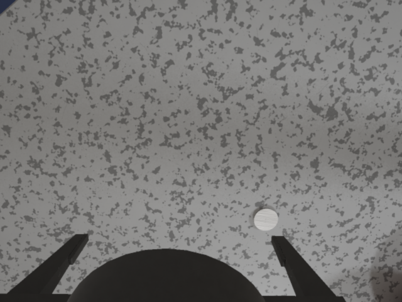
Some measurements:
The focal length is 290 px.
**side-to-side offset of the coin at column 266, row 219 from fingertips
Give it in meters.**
0.076 meters right

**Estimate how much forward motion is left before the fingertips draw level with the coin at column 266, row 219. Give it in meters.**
0.114 meters

